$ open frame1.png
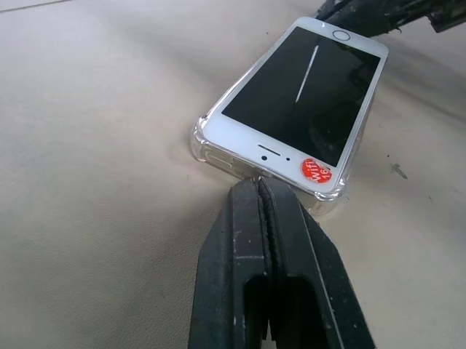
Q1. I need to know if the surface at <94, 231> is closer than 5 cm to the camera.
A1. No.

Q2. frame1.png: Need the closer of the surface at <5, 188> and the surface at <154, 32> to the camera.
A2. The surface at <5, 188>.

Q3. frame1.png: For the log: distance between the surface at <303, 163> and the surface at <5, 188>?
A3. Approx. 10.0 cm.

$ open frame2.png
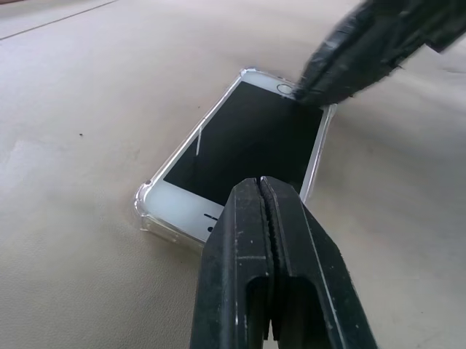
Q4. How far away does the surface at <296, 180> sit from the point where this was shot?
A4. Approx. 11.9 cm.

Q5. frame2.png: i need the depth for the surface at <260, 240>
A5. Approx. 6.2 cm.

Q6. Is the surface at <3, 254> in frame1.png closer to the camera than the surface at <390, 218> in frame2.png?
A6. Yes.

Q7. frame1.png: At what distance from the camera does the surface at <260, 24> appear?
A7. Approx. 17.9 cm.

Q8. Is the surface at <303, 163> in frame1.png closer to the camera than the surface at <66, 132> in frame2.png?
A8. Yes.

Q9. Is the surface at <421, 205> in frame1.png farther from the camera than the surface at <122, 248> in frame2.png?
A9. Yes.

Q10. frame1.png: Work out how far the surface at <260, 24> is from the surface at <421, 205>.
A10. Approx. 13.8 cm.

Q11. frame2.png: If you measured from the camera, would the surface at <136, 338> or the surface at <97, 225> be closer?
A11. The surface at <136, 338>.

